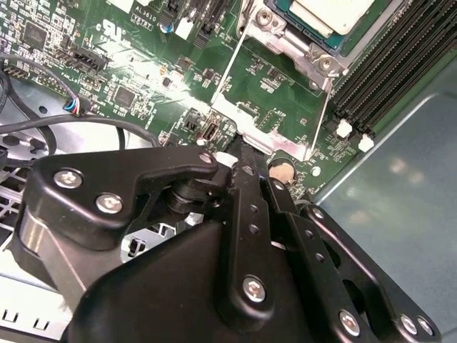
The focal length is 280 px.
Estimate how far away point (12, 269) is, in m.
0.159
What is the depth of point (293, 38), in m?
0.161
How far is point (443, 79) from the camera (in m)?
0.174
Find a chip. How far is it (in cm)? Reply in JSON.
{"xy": [124, 98], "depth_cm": 18.6}
